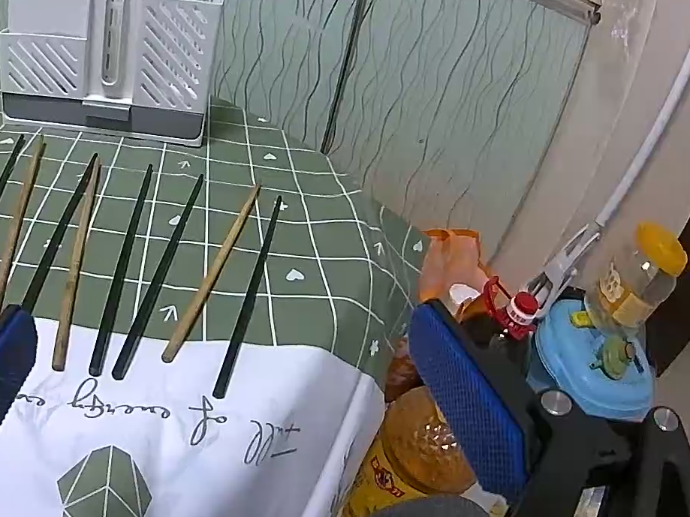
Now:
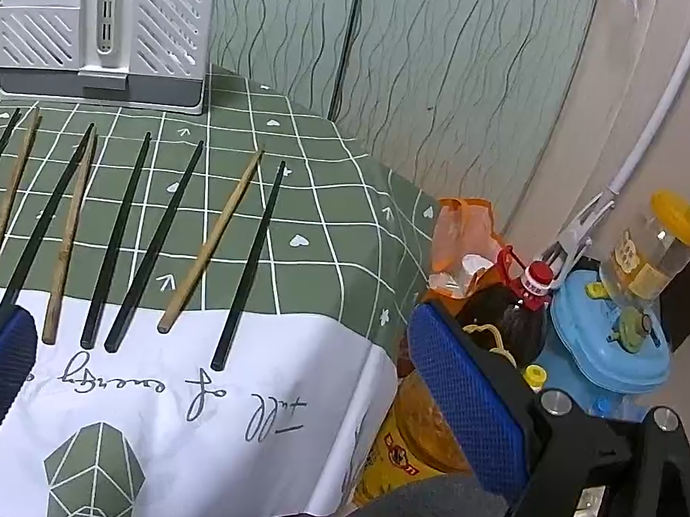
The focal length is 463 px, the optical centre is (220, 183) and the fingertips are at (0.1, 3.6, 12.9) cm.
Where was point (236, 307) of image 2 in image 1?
[235, 339]
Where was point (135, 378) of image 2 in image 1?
[142, 405]
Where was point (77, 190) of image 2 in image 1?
[82, 221]
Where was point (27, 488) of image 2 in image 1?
[41, 507]
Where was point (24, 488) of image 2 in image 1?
[38, 508]
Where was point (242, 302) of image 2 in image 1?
[241, 334]
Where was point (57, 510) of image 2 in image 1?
out of view
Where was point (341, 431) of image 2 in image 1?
[331, 456]
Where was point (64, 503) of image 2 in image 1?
out of view
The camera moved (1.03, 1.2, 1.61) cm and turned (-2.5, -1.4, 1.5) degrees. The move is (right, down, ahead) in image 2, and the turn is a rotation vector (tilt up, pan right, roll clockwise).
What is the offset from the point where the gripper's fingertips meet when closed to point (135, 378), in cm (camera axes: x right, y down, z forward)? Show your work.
Same point in image 1: (142, 405)
Lens distortion: large, but it mostly cancels out here
Corrected for the turn = (142, 405) rotated by (2.5, 1.4, -1.5) degrees = (160, 382)
Parallax in x = 160 - 135 = 25 px
Pixels from centre = 160 - 220 = -60 px
Depth = (focal length × move right - pixels from centre × move ahead) / parallax = (463 × 1.03 - (-60) × 1.61) / 25 = (476.89 - (-96.6)) / 25 = 573.49 / 25 = 22.9 cm
Right of the camera ≈ -4.6 cm
Down from the camera ≈ 10.5 cm
From the fingertips = (right, down, depth) - fingertips = (-4.6, 10.5, 22.9) - (0.1, 3.6, 12.9) = (-4.7, 6.9, 10.0) cm
Would closing now pinch that exact spot? no
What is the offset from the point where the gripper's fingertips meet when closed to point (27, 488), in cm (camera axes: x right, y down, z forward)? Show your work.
Same point in image 1: (41, 507)
Lens distortion: too large to triangulate
Depth ≈ 16.5 cm
Right of the camera ≈ -8.9 cm
Down from the camera ≈ 14.1 cm
From the fingertips = (right, down, depth) - fingertips = (-8.9, 14.1, 16.5) - (0.1, 3.6, 12.9) = (-9.0, 10.5, 3.6) cm
Would closing now pinch that exact spot? no
